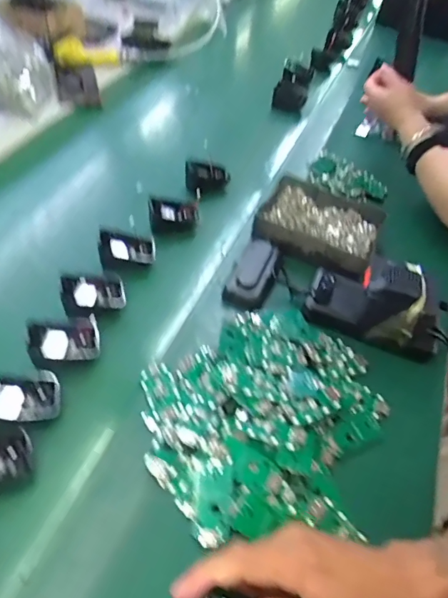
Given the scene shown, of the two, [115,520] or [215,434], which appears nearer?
[115,520]

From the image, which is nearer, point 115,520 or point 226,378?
point 115,520

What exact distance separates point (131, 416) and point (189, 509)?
0.338 ft

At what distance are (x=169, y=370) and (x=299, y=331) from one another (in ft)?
0.495

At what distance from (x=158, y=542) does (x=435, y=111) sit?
87.1 cm

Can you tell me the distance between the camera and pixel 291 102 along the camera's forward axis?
3.008 feet

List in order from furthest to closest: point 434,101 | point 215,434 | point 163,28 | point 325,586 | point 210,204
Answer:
1. point 163,28
2. point 434,101
3. point 210,204
4. point 215,434
5. point 325,586

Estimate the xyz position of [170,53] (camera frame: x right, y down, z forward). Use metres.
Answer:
(-0.120, -0.554, 1.028)

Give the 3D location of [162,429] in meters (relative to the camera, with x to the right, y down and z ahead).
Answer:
(-0.057, 0.122, 0.412)

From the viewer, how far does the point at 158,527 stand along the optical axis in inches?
14.75

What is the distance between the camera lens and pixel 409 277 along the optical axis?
489mm

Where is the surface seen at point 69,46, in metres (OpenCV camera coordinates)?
(-0.321, -0.523, 0.945)

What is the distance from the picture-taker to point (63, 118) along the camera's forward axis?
830 millimetres

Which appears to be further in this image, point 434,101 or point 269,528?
point 434,101

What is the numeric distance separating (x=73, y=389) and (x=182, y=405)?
11.2cm

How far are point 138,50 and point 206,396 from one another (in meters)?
0.822

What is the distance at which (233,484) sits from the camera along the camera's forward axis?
382 mm

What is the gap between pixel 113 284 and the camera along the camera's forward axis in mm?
525

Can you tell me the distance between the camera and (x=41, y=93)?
2.671 ft

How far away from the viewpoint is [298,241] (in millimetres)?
577

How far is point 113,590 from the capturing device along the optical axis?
0.348m

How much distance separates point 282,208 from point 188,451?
1.249 ft

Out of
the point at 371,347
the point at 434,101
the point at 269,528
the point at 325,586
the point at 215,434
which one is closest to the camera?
the point at 325,586
